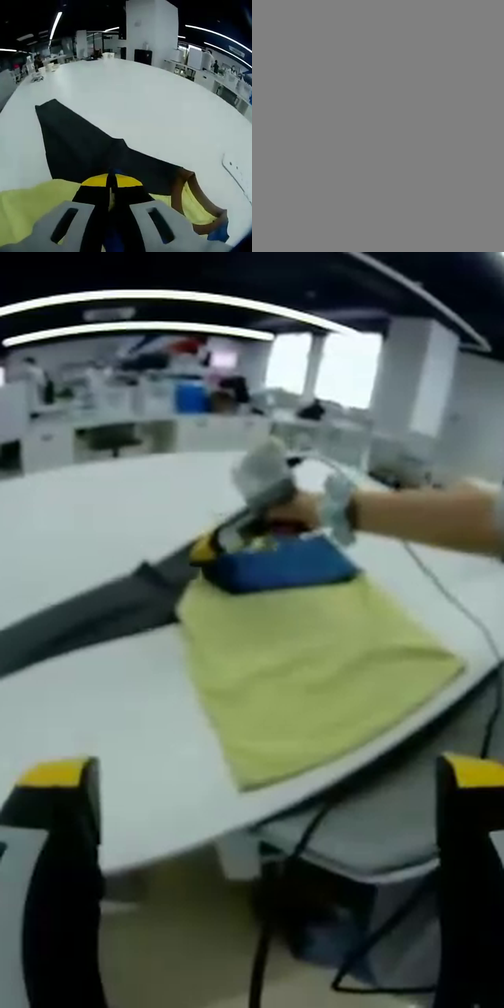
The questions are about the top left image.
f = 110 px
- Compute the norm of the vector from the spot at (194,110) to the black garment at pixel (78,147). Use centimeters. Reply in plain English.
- The 3D distance between the spot at (194,110) and the black garment at pixel (78,147) comes to 38.1 centimeters.
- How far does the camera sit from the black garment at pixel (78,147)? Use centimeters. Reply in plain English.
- The black garment at pixel (78,147) lies at roughly 19.5 centimeters from the camera.
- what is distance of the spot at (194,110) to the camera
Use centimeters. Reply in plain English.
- The spot at (194,110) is at a depth of 34.2 centimeters.
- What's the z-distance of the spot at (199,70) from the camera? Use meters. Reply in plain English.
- The spot at (199,70) has a depth from the camera of 1.493 meters.
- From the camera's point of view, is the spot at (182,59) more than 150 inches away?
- No
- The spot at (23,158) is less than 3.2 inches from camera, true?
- No
